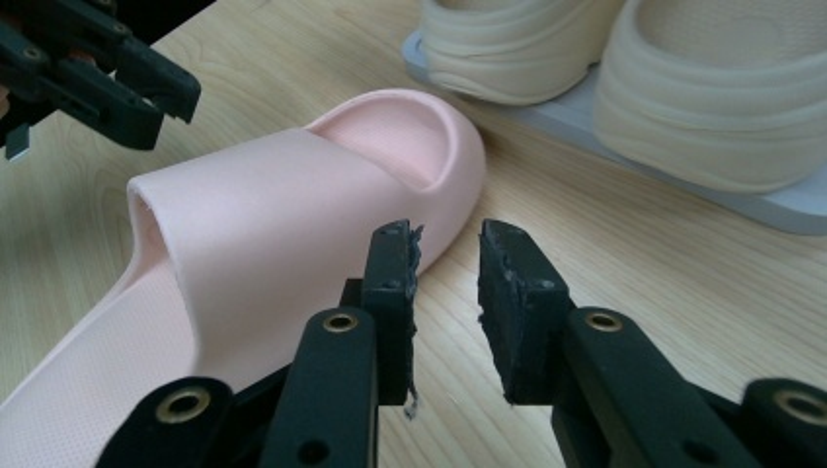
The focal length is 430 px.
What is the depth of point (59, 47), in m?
0.209
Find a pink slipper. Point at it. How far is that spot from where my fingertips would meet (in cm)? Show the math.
Where the fingertips would meet: at (446, 258), depth ≈ 11.2 cm
Pink slipper: at (256, 217), depth ≈ 13.9 cm
Ahead = object depth − fingertip depth = 13.9 − 11.2 = 2.7 cm
Right of the fingertips ≈ -6.0 cm
Down from the fingertips ≈ -1.2 cm
Straight-line distance = √(ahead² + right² + down²) = √(2.7² + (-6.0)² + (-1.2)²) = 6.7 cm
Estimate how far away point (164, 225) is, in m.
0.131
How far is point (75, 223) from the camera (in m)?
0.289
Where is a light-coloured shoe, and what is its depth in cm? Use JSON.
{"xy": [710, 96], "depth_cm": 13.0}
